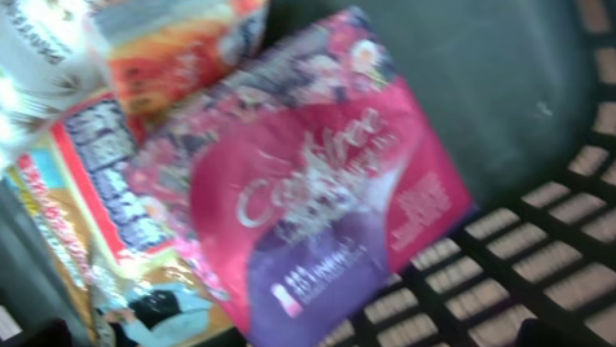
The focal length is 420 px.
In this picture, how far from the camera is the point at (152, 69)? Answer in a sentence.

The camera is 17.7cm from the point at (152, 69).

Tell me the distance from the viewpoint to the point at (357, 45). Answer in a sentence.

It's 18.6cm away.

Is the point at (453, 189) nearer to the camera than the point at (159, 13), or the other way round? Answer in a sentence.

It looks like the point at (159, 13) is nearer.

